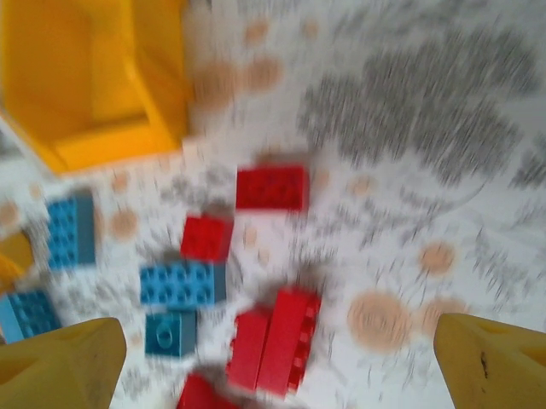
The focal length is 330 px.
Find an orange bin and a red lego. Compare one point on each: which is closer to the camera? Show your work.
Orange bin: pixel (97, 89), depth ≈ 31.2 cm
Red lego: pixel (270, 187), depth ≈ 22.7 cm
Compare the depths: 22.7 < 31.2
Closer to the camera: red lego
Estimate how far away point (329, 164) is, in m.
0.240
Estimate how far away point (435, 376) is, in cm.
20.5
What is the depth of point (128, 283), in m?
0.281
